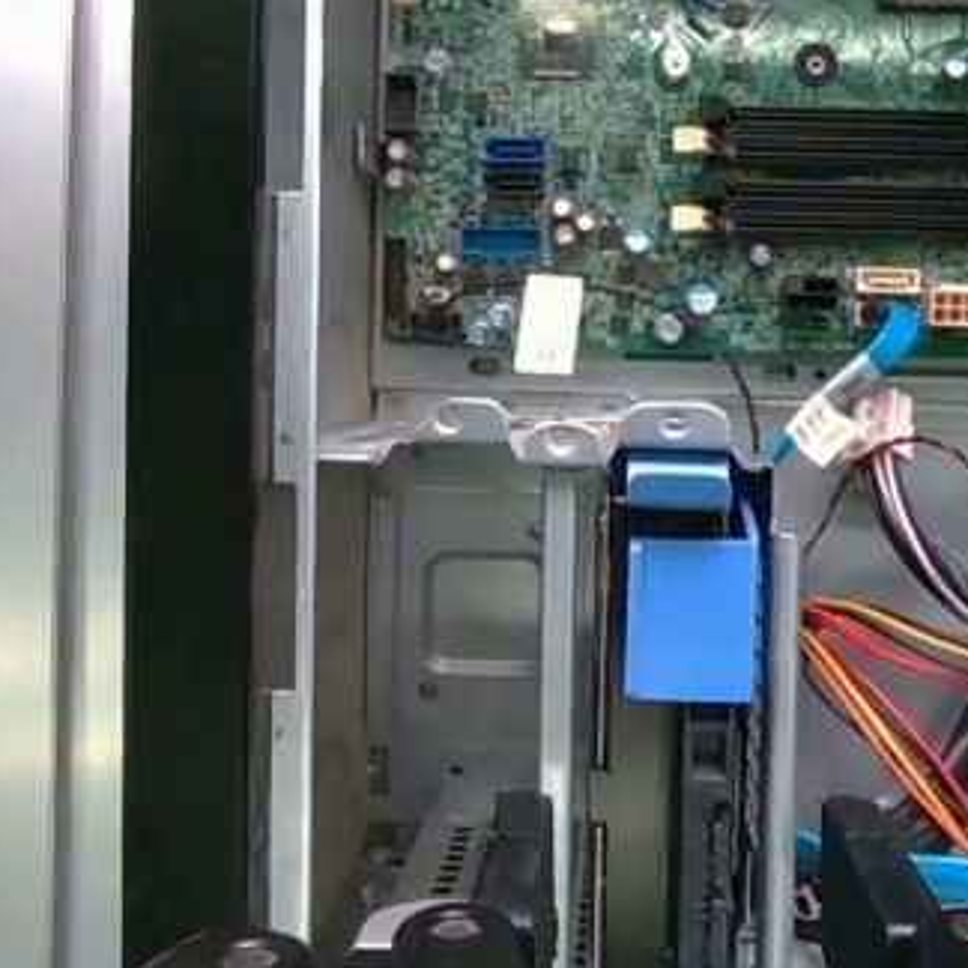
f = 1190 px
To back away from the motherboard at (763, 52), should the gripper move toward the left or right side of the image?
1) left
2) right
1) left
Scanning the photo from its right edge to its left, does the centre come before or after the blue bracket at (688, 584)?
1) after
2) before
1) after
